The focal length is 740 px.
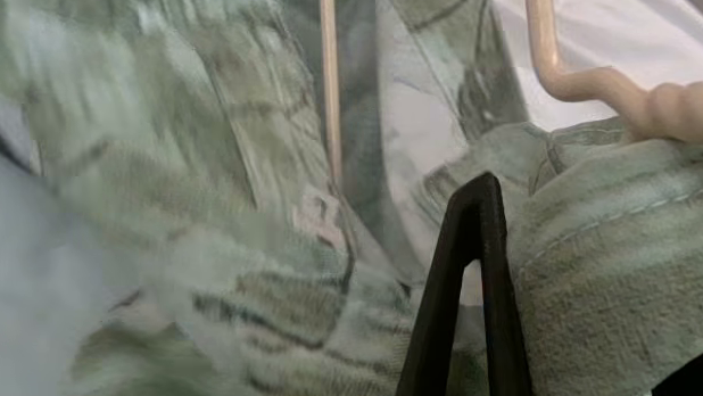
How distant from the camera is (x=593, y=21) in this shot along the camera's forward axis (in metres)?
0.48

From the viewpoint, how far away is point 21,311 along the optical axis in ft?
0.94

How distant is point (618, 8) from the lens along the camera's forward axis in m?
0.49

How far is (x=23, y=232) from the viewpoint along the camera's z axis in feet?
0.98
